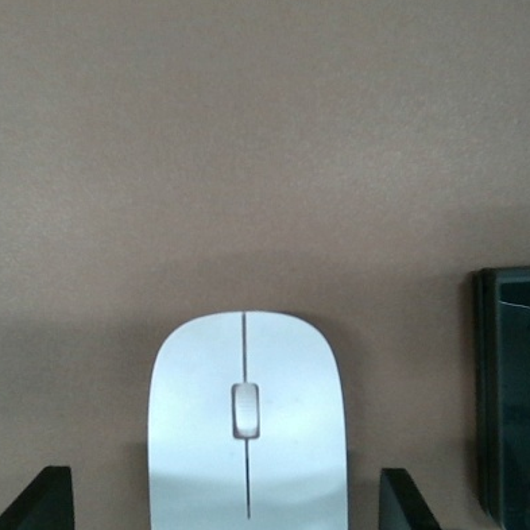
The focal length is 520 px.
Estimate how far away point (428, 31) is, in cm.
15.9
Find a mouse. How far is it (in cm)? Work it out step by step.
Pixel: (247, 447)
Edge pixels: (149, 465), (345, 465)
Apparent span = 345 - 149 = 196 px
Real span ≈ 5.5 cm
Depth = focal length * real span / apparent span = 520 * 5.5 / 196 = 14.6 cm
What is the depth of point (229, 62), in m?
0.16
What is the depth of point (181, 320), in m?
0.17
